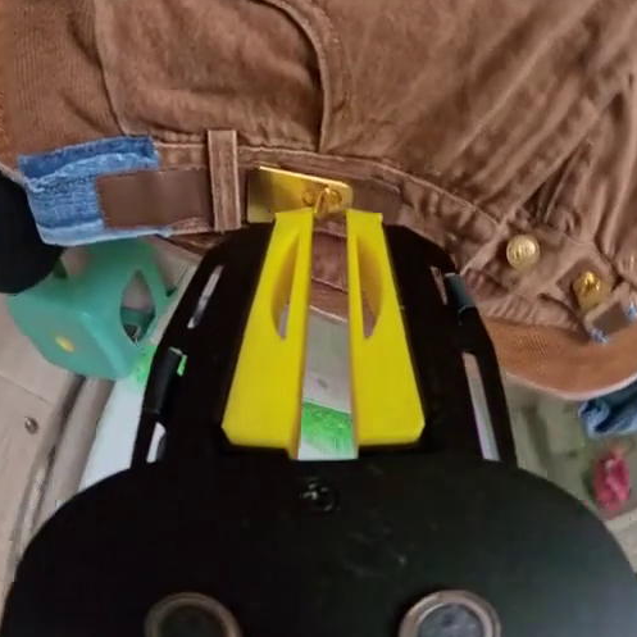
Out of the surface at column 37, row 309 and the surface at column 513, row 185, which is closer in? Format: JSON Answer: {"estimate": "surface at column 513, row 185"}
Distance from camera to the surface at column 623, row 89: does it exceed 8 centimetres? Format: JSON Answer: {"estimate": true}
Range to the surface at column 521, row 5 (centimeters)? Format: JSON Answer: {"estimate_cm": 12.4}
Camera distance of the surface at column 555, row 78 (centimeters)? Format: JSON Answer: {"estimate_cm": 15.8}
